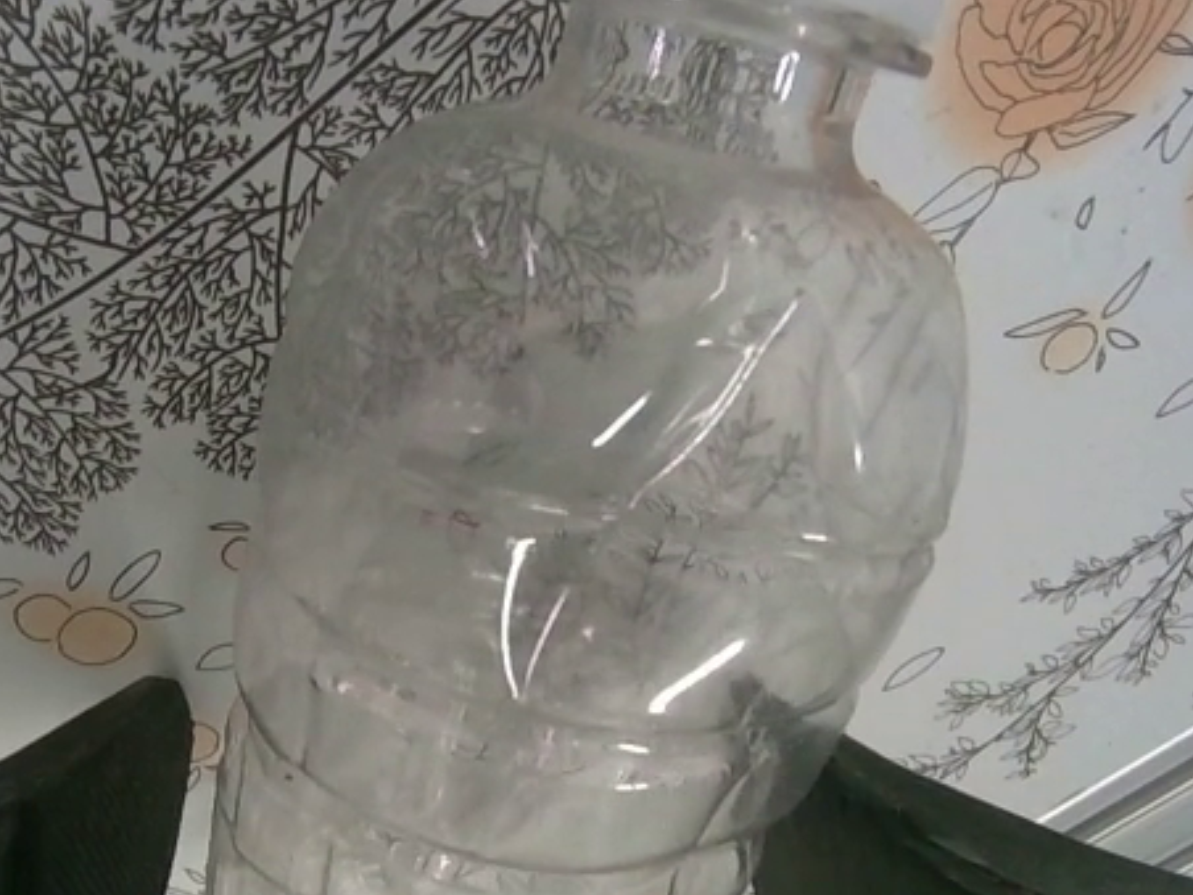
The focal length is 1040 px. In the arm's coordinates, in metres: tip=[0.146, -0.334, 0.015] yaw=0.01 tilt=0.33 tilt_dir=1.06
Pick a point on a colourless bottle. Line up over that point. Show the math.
Colourless bottle: pixel (560, 592)
Where the gripper would land: (452, 697)
Error right in the image ≈ 0.005 m
Error up in the image ≈ 0.041 m
Image right, in the arm's axes = (cos(yaw), sin(yaw)) = (cos(0.01), sin(0.01)) = (1.000, 0.010)
Image up, in the arm's axes = (-sin(yaw), cos(yaw)) = (-0.010, 1.000)
Move = error right × image right + error up × image up = 0.005 × (1.000, 0.010) + 0.041 × (-0.010, 1.000) = (0.005, 0.041) m
Goal = tip + move = (0.146, -0.334) + (0.005, 0.041) = (0.151, -0.293) m
Distance to move = √(0.005² + 0.041²) = 0.041 m
Already lined up (within 0.02 m)? 0.041 ≥ 0.02, so no
